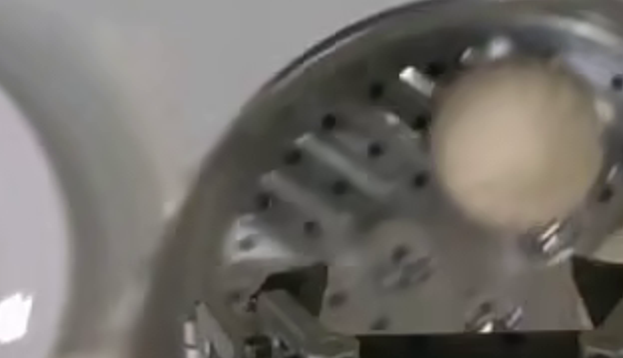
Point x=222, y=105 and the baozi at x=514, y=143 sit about 24.4 cm from each other.
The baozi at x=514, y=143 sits 24.8 cm from the camera.
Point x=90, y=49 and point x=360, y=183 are 23.1 cm apart.
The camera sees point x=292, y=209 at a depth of 30.5 cm.
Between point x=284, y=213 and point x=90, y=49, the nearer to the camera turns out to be point x=284, y=213.
